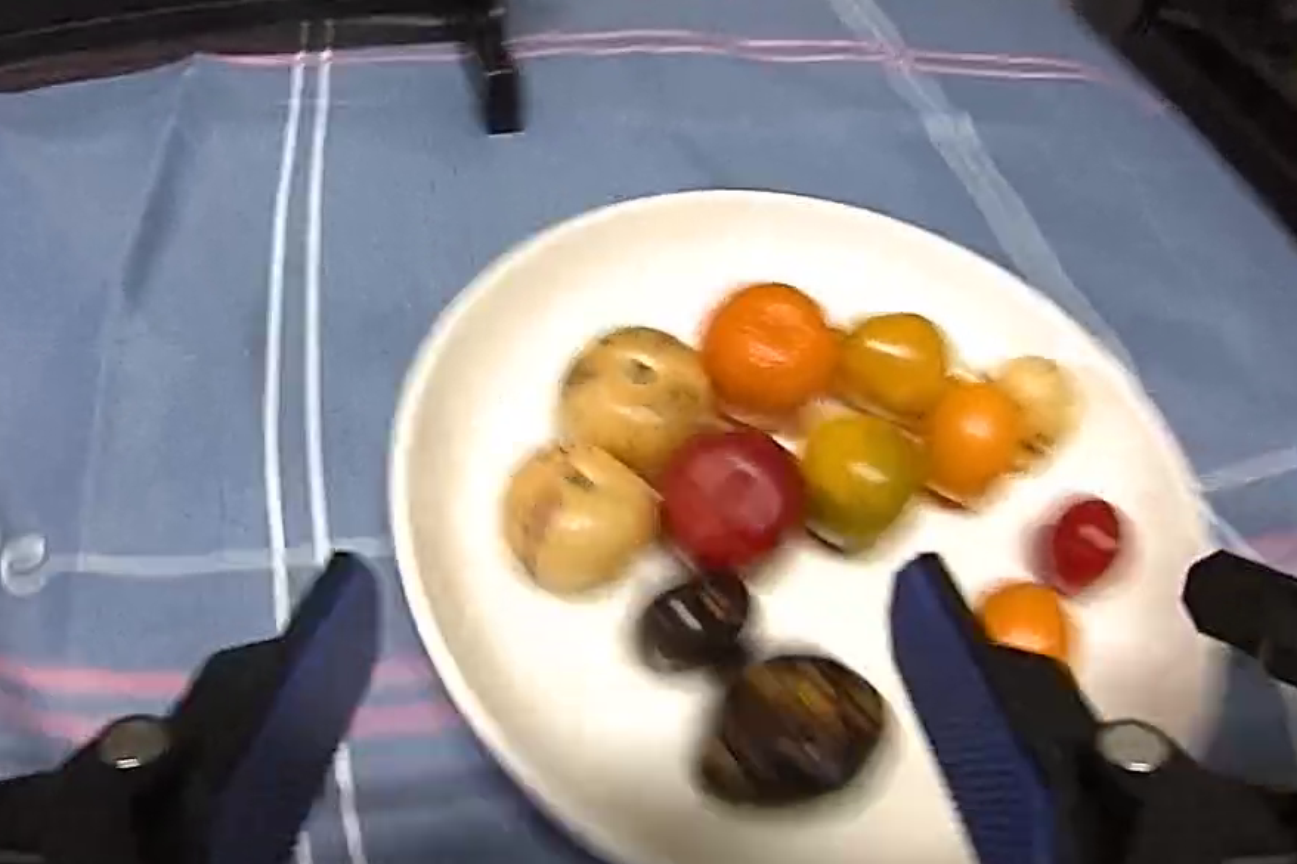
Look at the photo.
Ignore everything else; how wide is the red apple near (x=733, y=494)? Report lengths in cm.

3.7 cm

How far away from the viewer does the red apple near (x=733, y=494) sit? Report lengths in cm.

22.7 cm

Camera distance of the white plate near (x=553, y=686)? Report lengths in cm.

21.4 cm

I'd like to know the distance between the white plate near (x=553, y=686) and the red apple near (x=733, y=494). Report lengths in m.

0.067 m

